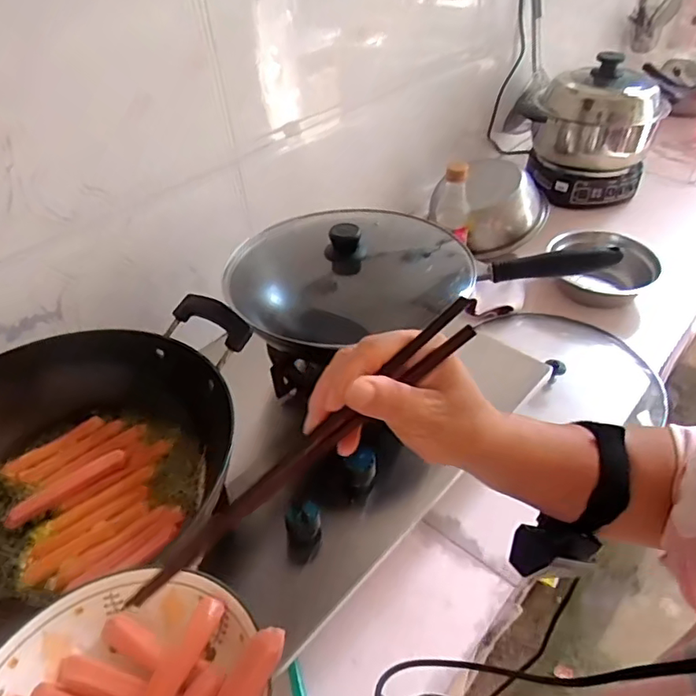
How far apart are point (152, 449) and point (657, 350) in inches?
72.78

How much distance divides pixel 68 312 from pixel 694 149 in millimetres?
1582

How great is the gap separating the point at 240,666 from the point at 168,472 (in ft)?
0.988

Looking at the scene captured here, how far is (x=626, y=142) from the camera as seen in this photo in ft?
4.354

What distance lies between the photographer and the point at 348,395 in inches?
11.16

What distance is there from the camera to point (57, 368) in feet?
2.074

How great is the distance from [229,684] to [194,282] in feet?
2.321

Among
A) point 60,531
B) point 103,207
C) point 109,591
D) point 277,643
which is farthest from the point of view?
point 103,207

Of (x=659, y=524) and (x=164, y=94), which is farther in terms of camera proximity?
(x=164, y=94)

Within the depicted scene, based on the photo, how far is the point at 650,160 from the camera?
4.718ft

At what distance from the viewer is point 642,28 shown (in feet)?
6.495

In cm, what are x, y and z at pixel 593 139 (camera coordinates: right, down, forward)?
(57.8, -49.1, 129.4)

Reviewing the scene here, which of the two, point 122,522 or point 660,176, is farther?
point 660,176

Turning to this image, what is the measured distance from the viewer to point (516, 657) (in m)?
1.310

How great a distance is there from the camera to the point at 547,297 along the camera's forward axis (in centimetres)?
102.0

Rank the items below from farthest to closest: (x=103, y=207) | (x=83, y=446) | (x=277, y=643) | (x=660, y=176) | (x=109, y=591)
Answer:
(x=660, y=176), (x=103, y=207), (x=83, y=446), (x=109, y=591), (x=277, y=643)

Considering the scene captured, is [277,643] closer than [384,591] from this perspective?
Yes

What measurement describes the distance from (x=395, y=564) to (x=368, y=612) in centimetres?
7.0

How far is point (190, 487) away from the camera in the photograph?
56.8 cm

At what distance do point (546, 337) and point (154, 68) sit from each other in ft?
2.581

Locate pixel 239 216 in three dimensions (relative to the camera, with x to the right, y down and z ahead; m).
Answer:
(-0.196, -0.238, 0.995)

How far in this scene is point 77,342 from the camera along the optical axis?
639mm

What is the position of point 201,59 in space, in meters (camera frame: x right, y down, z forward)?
(-0.226, -0.445, 0.846)
